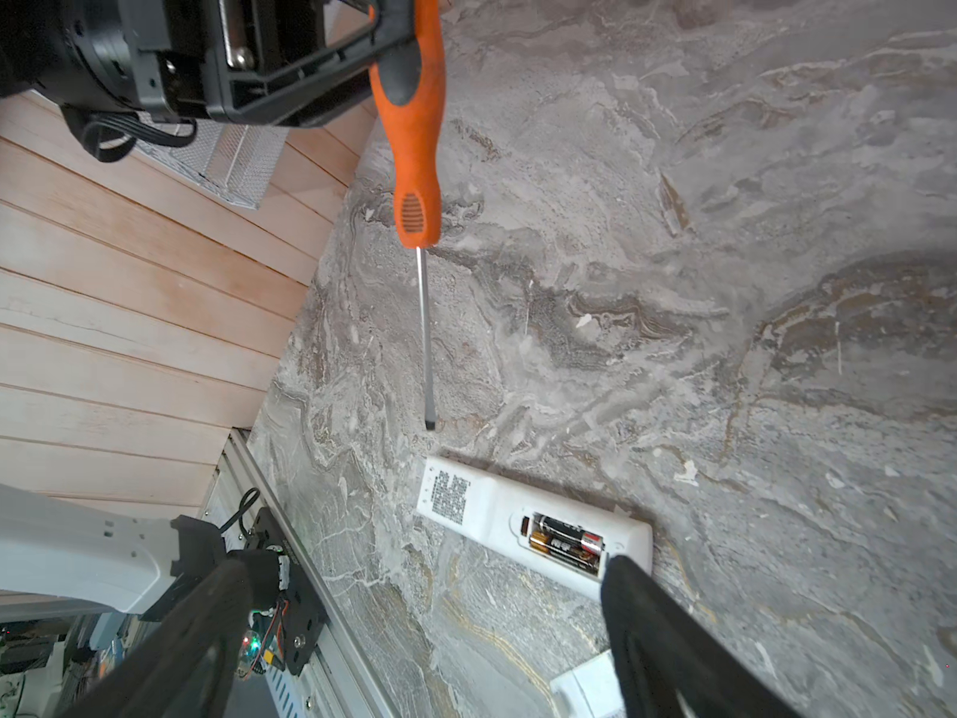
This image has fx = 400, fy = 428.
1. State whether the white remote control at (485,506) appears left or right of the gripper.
Right.
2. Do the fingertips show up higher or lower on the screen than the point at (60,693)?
Higher.
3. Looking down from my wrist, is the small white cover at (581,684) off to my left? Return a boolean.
False
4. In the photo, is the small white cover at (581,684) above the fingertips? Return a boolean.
False.
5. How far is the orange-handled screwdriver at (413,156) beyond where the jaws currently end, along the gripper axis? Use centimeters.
~13 centimeters.
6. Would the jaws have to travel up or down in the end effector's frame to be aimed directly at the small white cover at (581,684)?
Down.
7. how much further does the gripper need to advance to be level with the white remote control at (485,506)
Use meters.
~0.16 meters.
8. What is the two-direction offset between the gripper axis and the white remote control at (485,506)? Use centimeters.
Right: 5 centimeters and down: 14 centimeters.
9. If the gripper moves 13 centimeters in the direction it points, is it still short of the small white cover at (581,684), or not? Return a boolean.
False
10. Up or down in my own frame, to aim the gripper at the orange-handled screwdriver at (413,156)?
Up.
